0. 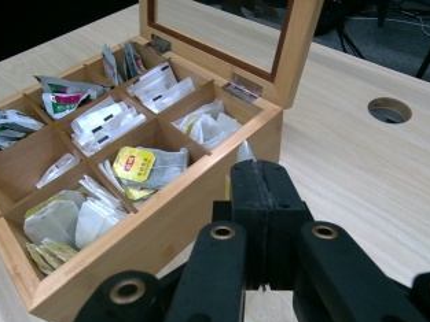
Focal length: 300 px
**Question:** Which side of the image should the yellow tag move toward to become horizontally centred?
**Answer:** Right.

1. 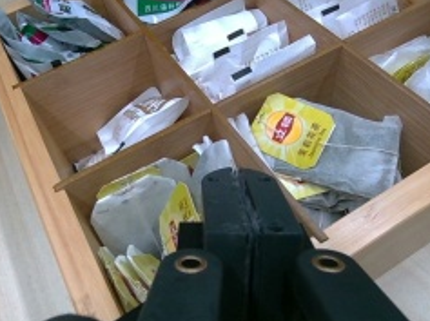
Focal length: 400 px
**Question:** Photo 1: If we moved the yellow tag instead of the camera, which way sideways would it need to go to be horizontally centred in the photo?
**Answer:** Left.

